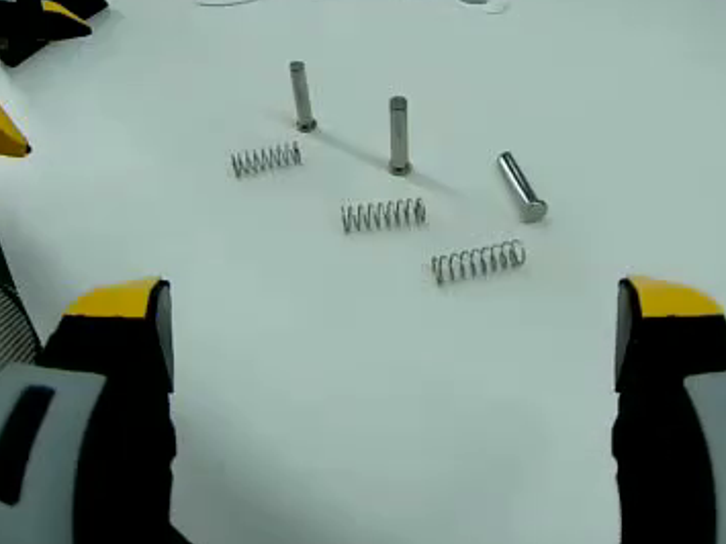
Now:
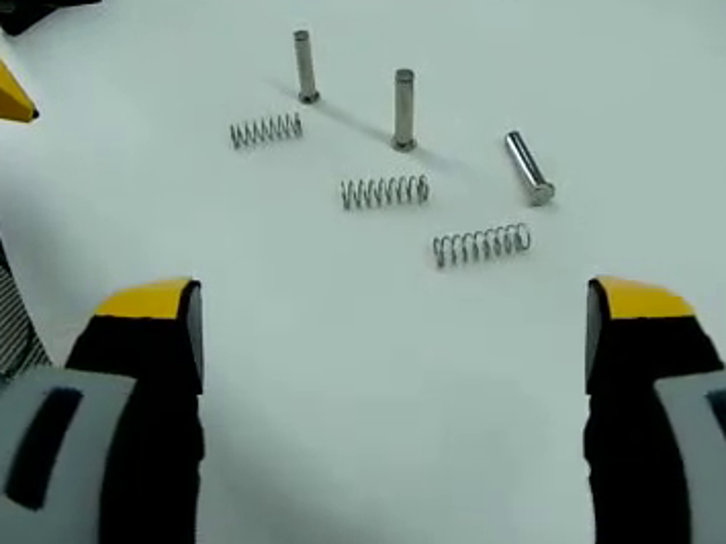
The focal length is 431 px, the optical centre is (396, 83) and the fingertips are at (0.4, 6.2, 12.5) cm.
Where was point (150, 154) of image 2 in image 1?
[150, 183]
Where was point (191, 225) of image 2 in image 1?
[191, 250]
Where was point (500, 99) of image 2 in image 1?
[491, 120]
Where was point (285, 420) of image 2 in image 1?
[287, 435]
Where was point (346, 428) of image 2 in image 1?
[349, 440]
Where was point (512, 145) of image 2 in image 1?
[504, 165]
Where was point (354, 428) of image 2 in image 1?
[358, 440]
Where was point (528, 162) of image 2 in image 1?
[521, 181]
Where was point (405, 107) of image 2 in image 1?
[400, 133]
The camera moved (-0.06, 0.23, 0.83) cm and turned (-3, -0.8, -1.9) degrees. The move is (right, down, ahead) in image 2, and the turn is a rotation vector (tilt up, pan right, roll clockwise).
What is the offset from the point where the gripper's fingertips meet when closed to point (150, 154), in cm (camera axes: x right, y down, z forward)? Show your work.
Same point in image 1: (150, 183)
Lens distortion: too large to triangulate
Estimated depth ≈ 27.6 cm
Right of the camera ≈ -18.0 cm
Down from the camera ≈ 5.2 cm
From the fingertips = (right, down, depth) - fingertips = (-18.0, 5.2, 27.6) - (0.4, 6.2, 12.5) = (-18.4, -1.0, 15.1) cm
Between the fingers? no
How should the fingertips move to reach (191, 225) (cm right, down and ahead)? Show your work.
Same point in image 1: (191, 250)
Lens distortion: too large to triangulate
Estimated depth ≈ 22.8 cm
Right of the camera ≈ -12.3 cm
Down from the camera ≈ 8.6 cm
From the fingertips = (right, down, depth) - fingertips = (-12.3, 8.6, 22.8) - (0.4, 6.2, 12.5) = (-12.7, 2.4, 10.3) cm
Between the fingers? no
